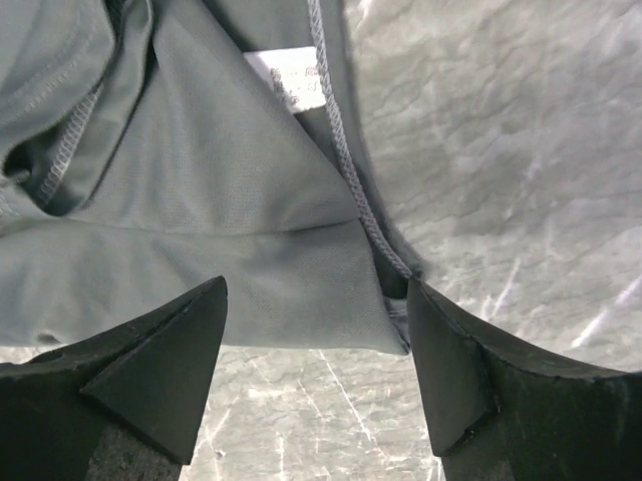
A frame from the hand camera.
Operator: Along the direction of approach, how far does the grey cloth seen at (175, 179) lie ahead of the tips?
Robot: About 5cm.
Operator: Should the end effector go left or right so it's aligned with the label?
Robot: Left.
Operator: The grey cloth seen at (175, 179) - right of the hand or not?
Robot: Nope.
Operator: From this vantage point, how far off is the label?
Robot: About 15cm.
